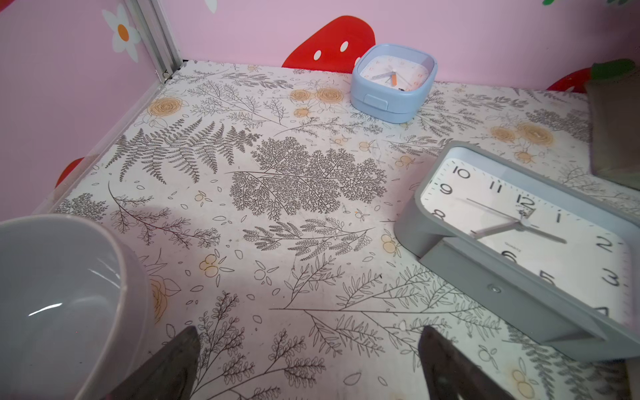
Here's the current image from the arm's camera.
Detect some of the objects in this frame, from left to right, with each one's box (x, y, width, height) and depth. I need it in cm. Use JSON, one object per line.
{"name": "light blue clock", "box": [351, 44, 87, 79], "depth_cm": 26.8}
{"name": "gray rectangular clock", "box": [394, 142, 246, 219], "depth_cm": 14.3}

